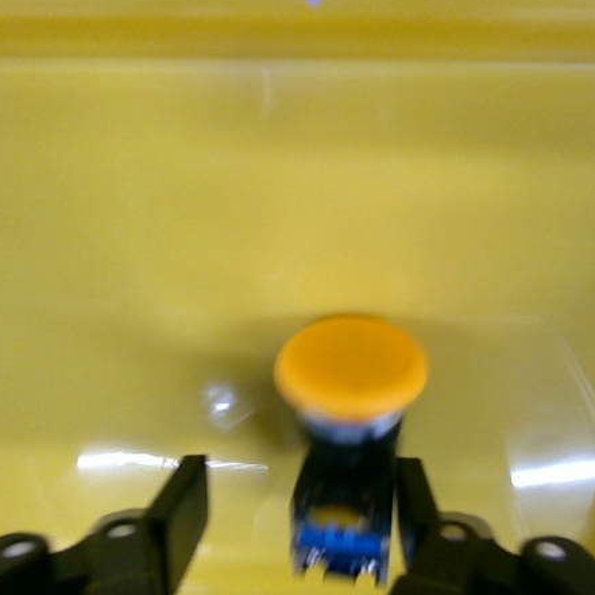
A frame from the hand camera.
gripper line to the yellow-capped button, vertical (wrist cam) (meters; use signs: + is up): 0.043
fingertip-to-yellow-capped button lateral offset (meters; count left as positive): -0.013
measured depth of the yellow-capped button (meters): 0.138
